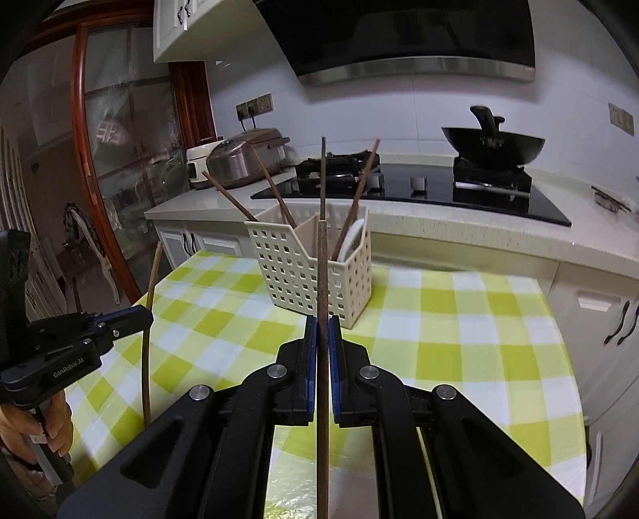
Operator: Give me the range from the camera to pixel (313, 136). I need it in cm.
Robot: Approximately 102.2 centimeters
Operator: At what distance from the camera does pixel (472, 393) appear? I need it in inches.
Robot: Approximately 8.1 inches
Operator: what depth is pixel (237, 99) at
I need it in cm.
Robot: Approximately 108.7 centimeters
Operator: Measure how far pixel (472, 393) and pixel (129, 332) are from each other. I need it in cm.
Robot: Approximately 33.4 centimeters
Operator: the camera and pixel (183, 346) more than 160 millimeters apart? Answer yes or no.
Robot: Yes
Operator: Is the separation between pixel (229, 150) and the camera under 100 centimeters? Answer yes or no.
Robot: Yes
